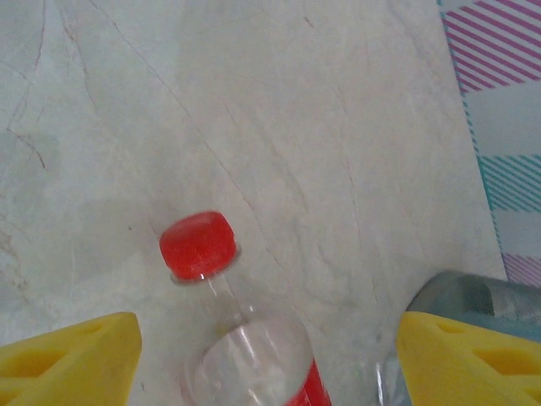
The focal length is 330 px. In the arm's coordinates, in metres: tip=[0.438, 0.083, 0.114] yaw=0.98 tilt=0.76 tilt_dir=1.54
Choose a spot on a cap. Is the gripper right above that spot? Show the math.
Cap: at (198, 247)
Going straight down, the gripper lands at: (185, 283)
Gap right in the picture ≈ 0.003 m
Gap up in the picture ≈ 0.015 m
Picture right, in the arm's axes = (cos(yaw), sin(yaw)) = (cos(0.98), sin(0.98)) = (0.557, 0.830)
Picture up, in the arm's axes = (-sin(yaw), cos(yaw)) = (-0.830, 0.557)
Move = gap right · picture right + gap up · picture up = 0.003 · (0.557, 0.830) + 0.015 · (-0.830, 0.557) = (-0.011, 0.011) m
New position = tip + move = (0.438, 0.083) + (-0.011, 0.011) = (0.427, 0.094) m
Length of the move = √((-0.011)² + 0.011²) = 0.016 m
Lined up (within 0.02 m)? 0.016 < 0.02, so yes
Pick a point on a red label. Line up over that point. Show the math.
Red label: at (313, 393)
Going straight down, the gripper lands at: (185, 283)
Gap right in the picture ≈ 0.051 m
Gap up in the picture ≈ -0.058 m
Picture right, in the arm's axes = (cos(yaw), sin(yaw)) = (cos(0.98), sin(0.98)) = (0.557, 0.830)
Picture up, in the arm's axes = (-sin(yaw), cos(yaw)) = (-0.830, 0.557)
Move = gap right · picture right + gap up · picture up = 0.051 · (0.557, 0.830) + (-0.058) · (-0.830, 0.557) = (0.077, 0.010) m
New position = tip + move = (0.438, 0.083) + (0.077, 0.010) = (0.515, 0.093) m
Length of the move = √(0.077² + 0.010²) = 0.078 m
Lined up before the move (within 0.02 m)? 0.078 ≥ 0.02, so no
